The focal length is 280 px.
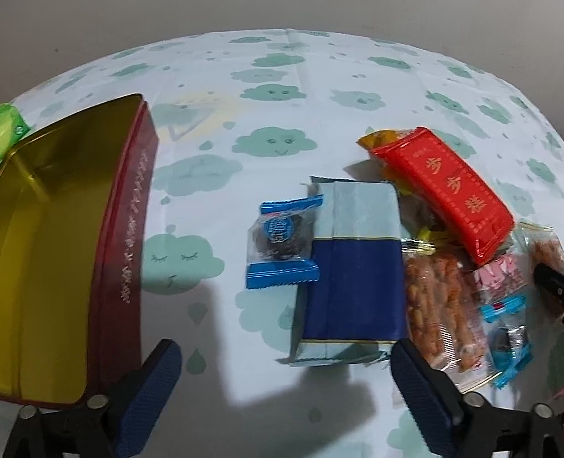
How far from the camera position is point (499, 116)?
32.6 cm

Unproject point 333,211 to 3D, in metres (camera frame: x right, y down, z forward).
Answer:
(0.032, -0.011, 0.172)

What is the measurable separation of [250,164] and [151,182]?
0.081m

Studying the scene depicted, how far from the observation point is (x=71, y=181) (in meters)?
0.212

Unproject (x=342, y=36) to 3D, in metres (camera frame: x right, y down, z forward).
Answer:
(0.111, -0.372, 0.437)

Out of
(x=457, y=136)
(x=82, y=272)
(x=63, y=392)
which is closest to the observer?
(x=63, y=392)

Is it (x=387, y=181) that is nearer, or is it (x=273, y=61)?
(x=387, y=181)

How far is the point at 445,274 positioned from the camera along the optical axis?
0.148 m

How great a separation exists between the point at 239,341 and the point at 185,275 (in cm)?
5.3

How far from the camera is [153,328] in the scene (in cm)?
14.5

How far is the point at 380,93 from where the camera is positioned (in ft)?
0.987

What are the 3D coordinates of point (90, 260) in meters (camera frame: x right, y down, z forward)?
(-0.138, 0.018, 0.169)

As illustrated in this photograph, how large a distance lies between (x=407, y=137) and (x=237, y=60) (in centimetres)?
27.5

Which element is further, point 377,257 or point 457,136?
point 457,136

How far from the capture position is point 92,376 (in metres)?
0.084

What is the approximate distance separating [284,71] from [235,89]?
75mm

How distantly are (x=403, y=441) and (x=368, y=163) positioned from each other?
0.204m

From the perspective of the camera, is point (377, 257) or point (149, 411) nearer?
point (149, 411)

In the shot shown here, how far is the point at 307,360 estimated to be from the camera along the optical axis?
0.132 m

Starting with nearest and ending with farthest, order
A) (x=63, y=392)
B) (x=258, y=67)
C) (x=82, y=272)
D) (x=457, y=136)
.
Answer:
(x=63, y=392) → (x=82, y=272) → (x=457, y=136) → (x=258, y=67)

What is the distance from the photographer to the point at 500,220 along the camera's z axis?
15.4 centimetres

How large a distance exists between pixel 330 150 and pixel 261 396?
7.56 inches

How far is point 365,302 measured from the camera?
136 mm
